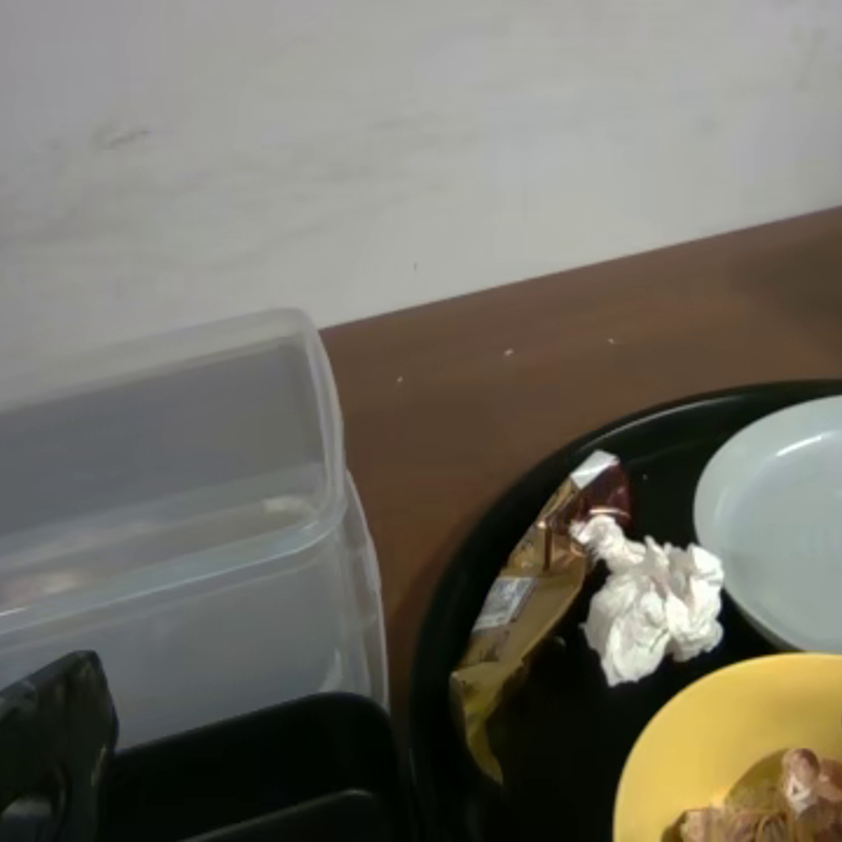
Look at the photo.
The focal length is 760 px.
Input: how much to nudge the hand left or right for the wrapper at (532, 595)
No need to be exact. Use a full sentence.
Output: In the left-right direction, the wrapper at (532, 595) is displaced from the claw by 2 cm right.
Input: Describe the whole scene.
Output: A round black tray on a brown table holds an empty wrapper, a crumpled white tissue, a pale plate and a yellow dish with brownish scraps in it. To the left are a clear plastic container and a black bin or tray, with part of a black gripper at the lower left corner. A plain whitish wall is behind the table.
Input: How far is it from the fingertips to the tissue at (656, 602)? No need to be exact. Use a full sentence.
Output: The Euclidean distance from the gripper fingertips to the tissue at (656, 602) is 19 cm.
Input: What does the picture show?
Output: A brown table against a whitish wall, with a clear plastic container, a black bin or tray, and a round black tray of used dishes and trash.
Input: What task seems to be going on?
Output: Clearing up a table after a meal
